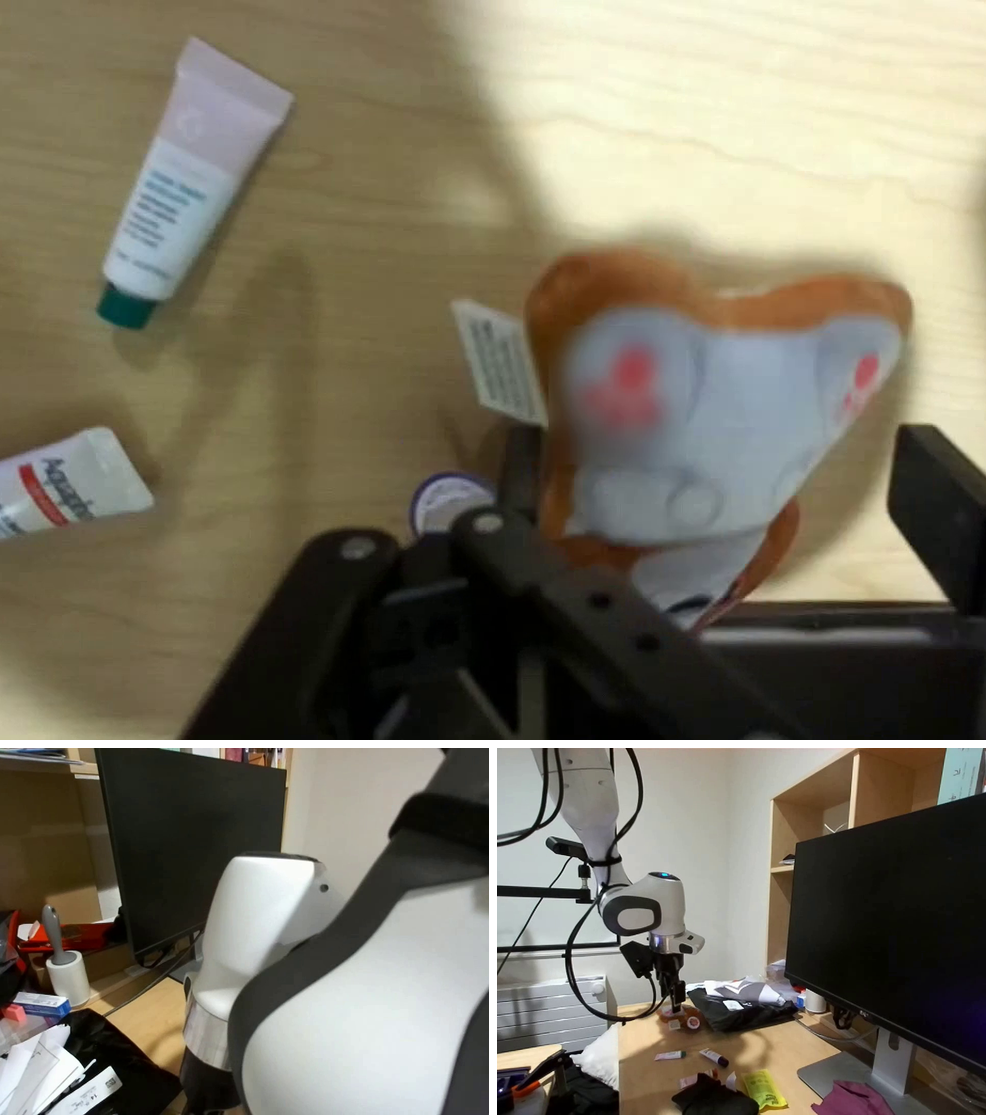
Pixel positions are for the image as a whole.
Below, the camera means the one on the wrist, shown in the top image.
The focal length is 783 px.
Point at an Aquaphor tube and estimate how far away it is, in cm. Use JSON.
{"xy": [21, 496], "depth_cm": 20.3}
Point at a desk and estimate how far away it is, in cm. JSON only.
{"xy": [703, 128], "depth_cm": 21.8}
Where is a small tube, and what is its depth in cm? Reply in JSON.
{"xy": [181, 192], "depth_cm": 18.6}
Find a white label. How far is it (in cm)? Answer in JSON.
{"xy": [499, 359], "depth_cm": 22.6}
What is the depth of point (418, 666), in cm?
11.6
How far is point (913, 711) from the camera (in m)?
0.09
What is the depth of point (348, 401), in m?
0.23
